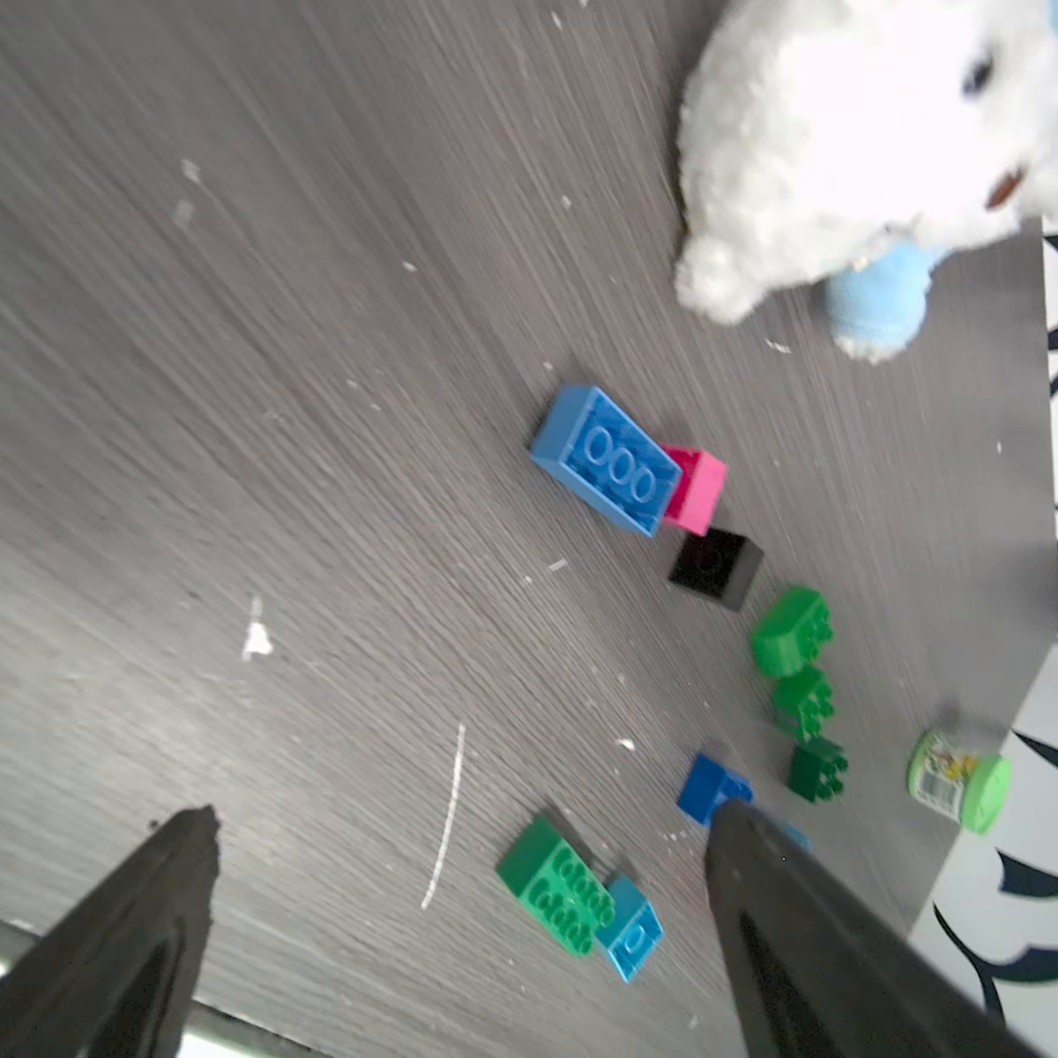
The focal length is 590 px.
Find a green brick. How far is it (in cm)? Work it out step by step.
Position in the image: (549, 879)
Edge pixels: (529, 913), (586, 865)
Size in pixels = sqrt((586 - 529)^2 + (913 - 865)^2) = 75 px
Real size: about 3.4 cm
Distance = focal length * real size / size in pixels = 590 * 3.4 / 75 = 26.7 cm
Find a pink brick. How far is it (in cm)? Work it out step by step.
Position in the image: (690, 512)
Edge pixels: (695, 533), (696, 450)
Size in pixels = sqrt((696 - 695)^2 + (533 - 450)^2) = 83 px
Real size: about 3.4 cm
Distance = focal length * real size / size in pixels = 590 * 3.4 / 83 = 24.2 cm
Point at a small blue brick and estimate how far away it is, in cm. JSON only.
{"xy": [602, 457], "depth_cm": 23.2}
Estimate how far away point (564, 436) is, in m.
0.224
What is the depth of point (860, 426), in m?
0.377
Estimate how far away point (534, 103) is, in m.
0.213
